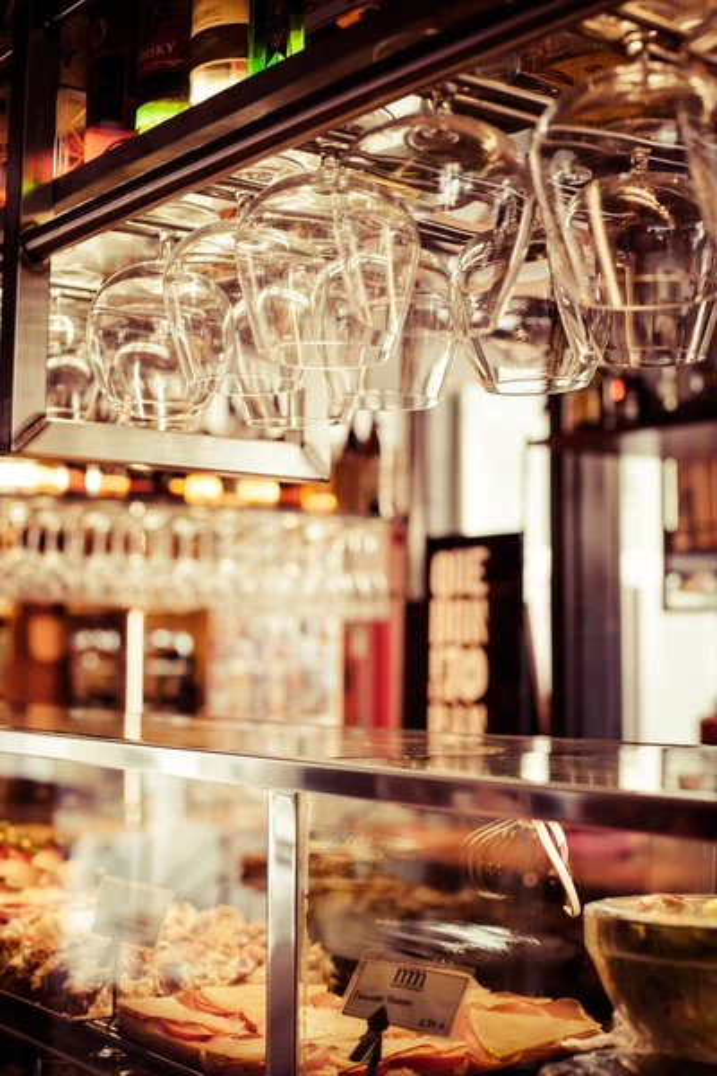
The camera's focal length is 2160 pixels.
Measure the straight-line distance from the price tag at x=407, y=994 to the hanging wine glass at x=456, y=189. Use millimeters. Estimated: 583 mm.
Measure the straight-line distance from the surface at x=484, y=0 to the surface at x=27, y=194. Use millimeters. Estimated: 509 mm.
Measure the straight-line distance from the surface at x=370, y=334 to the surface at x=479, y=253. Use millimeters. Estimated: 87 mm.
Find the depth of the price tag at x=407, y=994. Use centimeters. Somewhere near 150.3 cm.
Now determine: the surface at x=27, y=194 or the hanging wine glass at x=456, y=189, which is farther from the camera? Farther: the surface at x=27, y=194
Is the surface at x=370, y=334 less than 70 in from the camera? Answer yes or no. yes
